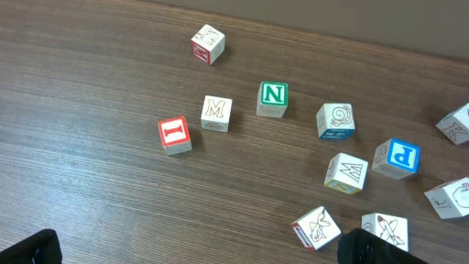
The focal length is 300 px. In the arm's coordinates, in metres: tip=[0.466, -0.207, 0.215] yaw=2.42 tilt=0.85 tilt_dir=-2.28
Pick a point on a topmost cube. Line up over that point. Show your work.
Topmost cube: at (207, 39)
Spot straight below the gripper: (207, 256)
Error right in the picture: about -0.001 m
Error up in the picture: about 0.244 m
Picture right, in the arm's axes = (cos(yaw), sin(yaw)) = (cos(2.42), sin(2.42)) = (-0.751, 0.661)
Picture up, in the arm's axes = (-sin(yaw), cos(yaw)) = (-0.661, -0.751)
Move = error right * picture right + error up * picture up = -0.001 * (-0.751, 0.661) + 0.244 * (-0.661, -0.751) = (-0.161, -0.184) m
New position = tip + move = (0.466, -0.207) + (-0.161, -0.184) = (0.305, -0.391) m
Length of the move = sqrt((-0.161)^2 + (-0.184)^2) = 0.244 m
Lined up before moving (within 0.02 m)? 0.244 >= 0.02, so no
